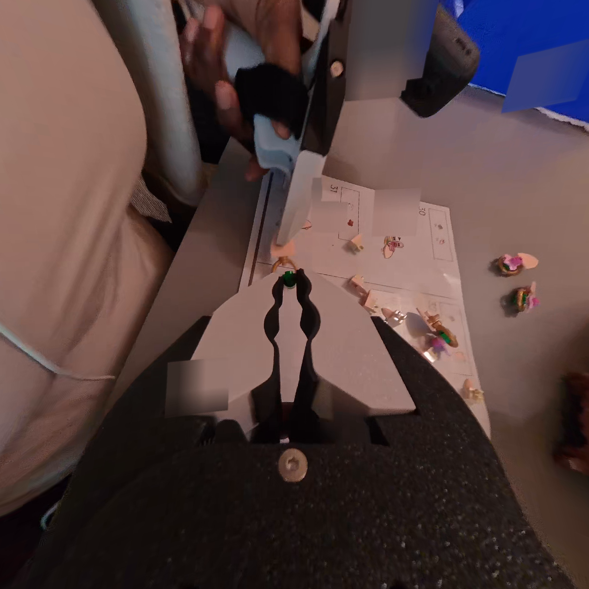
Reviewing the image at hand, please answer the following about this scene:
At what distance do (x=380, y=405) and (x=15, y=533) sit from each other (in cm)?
23.2

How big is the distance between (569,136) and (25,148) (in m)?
0.552

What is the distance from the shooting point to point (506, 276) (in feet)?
0.719

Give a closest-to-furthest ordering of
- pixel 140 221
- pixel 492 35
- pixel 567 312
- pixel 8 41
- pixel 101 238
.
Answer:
pixel 8 41 < pixel 101 238 < pixel 140 221 < pixel 567 312 < pixel 492 35

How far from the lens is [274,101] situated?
13.4cm

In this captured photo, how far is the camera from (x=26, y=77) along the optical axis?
0.270 feet

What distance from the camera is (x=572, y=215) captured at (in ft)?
0.885

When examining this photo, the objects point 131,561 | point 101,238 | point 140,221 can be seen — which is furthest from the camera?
point 140,221

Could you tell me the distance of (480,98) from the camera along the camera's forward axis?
332 mm

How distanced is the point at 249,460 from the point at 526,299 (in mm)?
249

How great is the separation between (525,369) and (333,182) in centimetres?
21.4

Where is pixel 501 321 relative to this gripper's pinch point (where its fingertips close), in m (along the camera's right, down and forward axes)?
(0.168, 0.032, 0.056)

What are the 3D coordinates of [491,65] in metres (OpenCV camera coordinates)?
(0.248, -0.288, 0.312)

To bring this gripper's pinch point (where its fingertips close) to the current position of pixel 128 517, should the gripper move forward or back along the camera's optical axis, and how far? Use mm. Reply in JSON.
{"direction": "back", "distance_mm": 101}

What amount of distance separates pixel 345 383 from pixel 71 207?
0.122m

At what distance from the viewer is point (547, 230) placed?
0.253 meters

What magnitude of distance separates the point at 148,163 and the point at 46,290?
0.130 metres

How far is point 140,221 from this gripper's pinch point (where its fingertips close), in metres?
0.134

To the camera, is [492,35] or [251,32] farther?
[492,35]

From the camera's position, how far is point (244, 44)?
0.143m

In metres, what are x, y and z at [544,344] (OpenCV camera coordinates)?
(0.201, 0.040, 0.198)

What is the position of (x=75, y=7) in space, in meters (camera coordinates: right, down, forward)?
(-0.086, -0.113, 0.097)

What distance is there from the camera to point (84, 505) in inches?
1.85

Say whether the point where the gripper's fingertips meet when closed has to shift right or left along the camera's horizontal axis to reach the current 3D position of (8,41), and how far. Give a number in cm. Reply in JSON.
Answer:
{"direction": "left", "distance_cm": 9.0}

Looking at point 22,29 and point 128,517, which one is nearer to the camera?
point 128,517

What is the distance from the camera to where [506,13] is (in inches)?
10.46

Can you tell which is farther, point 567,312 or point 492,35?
point 492,35
